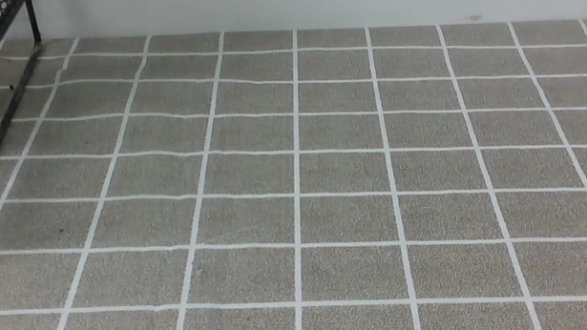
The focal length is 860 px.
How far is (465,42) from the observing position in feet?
1.88

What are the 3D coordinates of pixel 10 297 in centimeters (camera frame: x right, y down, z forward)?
(-12.2, 5.7, 37.6)

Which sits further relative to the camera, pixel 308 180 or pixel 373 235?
pixel 308 180

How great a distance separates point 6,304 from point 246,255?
0.11 m

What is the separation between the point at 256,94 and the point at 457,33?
15.3 centimetres

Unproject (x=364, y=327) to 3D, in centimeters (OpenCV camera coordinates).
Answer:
(2.9, 6.7, 35.4)

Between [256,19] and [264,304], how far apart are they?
276 mm

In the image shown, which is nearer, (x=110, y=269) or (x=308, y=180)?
(x=110, y=269)

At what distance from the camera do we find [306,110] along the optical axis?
1.660 feet

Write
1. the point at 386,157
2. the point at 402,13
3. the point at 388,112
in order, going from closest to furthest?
the point at 386,157, the point at 388,112, the point at 402,13

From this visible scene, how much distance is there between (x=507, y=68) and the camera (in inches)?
21.26

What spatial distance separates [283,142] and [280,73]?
0.264 feet

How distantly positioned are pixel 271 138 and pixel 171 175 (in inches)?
2.45

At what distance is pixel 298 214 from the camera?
1.383 feet

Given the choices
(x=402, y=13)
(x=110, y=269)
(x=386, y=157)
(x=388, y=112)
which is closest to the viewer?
(x=110, y=269)

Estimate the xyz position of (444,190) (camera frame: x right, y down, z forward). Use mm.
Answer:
(76, 13, 436)

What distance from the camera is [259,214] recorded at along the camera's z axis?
1.386 feet

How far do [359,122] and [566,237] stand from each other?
140 mm

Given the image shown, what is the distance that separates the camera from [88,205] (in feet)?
1.42

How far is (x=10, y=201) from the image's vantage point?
43.7cm

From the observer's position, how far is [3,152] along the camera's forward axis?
0.47 metres

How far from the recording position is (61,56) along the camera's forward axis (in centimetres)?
56.8

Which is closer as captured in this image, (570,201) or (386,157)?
(570,201)
